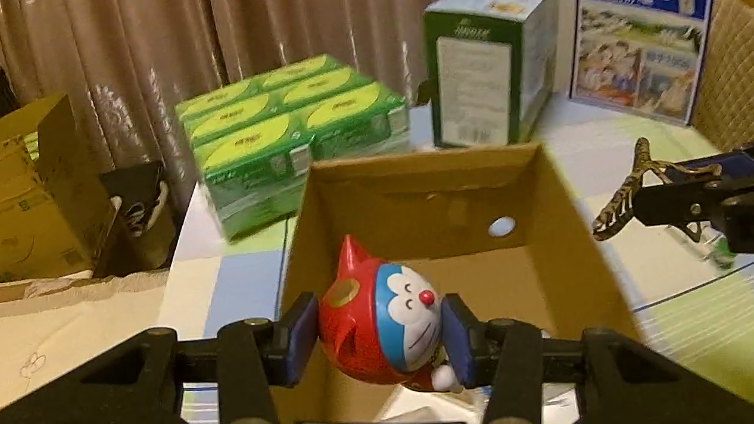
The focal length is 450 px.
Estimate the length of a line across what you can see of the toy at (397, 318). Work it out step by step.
True span ≈ 3.9 cm
Endpoints: (372, 382), (416, 272)
Span in the image = sqrt((416 - 372)^2 + (382 - 272)^2) = 118 px
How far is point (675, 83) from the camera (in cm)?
58.7
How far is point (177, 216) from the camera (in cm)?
161.1
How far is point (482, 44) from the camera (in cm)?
49.6
